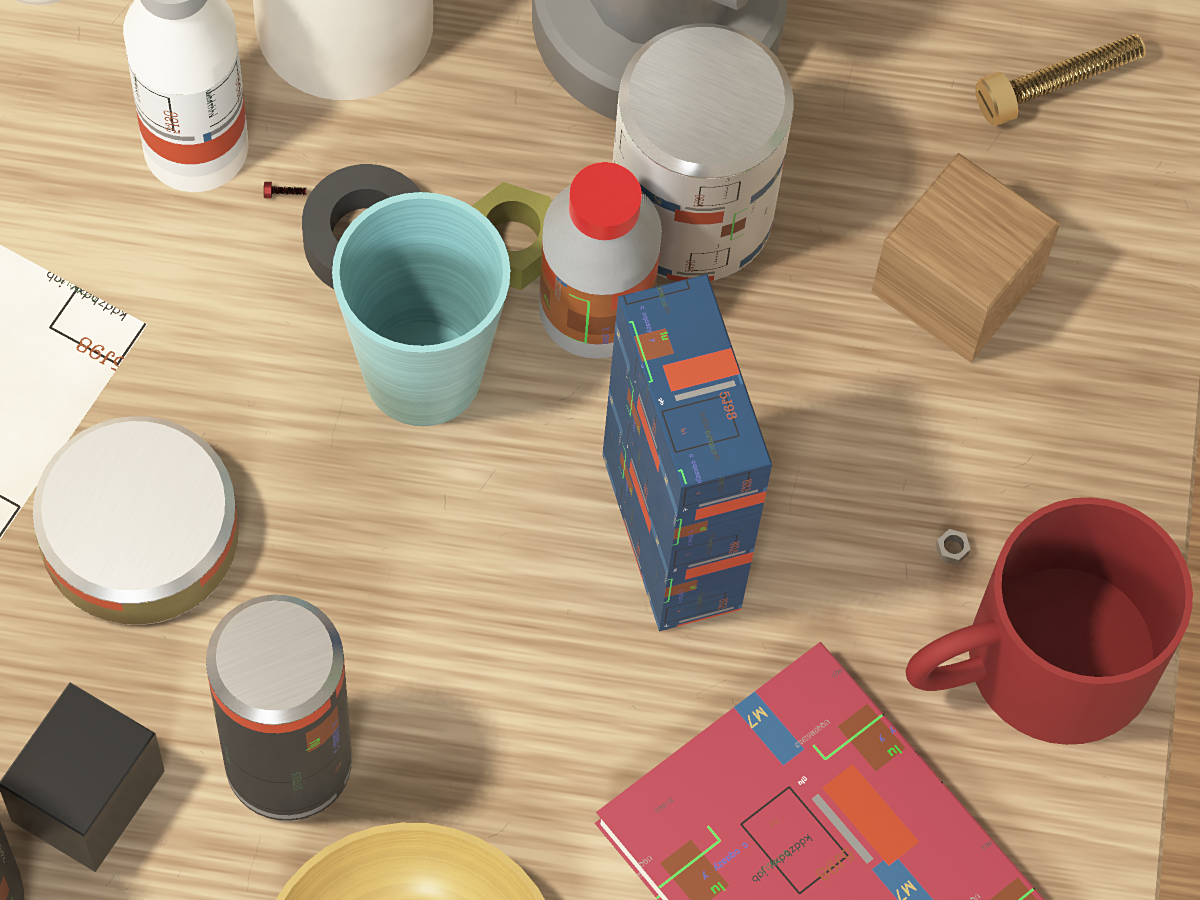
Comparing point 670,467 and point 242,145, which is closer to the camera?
point 670,467

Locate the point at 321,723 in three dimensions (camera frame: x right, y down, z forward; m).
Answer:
(-0.108, 0.106, 1.396)

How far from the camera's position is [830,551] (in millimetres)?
1552

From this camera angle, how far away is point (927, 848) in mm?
1484

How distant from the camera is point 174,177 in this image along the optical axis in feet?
5.242

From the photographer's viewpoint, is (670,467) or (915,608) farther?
(915,608)

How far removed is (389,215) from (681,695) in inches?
9.35

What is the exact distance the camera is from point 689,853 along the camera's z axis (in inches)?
58.24

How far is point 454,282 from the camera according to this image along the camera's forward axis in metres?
1.548

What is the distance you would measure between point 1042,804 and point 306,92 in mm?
462

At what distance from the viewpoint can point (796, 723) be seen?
1503 mm

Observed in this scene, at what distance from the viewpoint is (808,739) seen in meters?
1.501

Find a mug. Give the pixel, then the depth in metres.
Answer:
[1074, 616], 1.540 metres

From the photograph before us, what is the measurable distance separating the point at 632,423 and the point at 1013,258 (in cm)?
20.0

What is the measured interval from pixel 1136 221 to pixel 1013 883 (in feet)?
1.060

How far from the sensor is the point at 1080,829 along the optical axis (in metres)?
1.507

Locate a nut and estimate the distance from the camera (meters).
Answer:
(953, 537), 1.552 meters

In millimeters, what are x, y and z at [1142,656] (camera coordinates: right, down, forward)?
(232, 88, 1534)
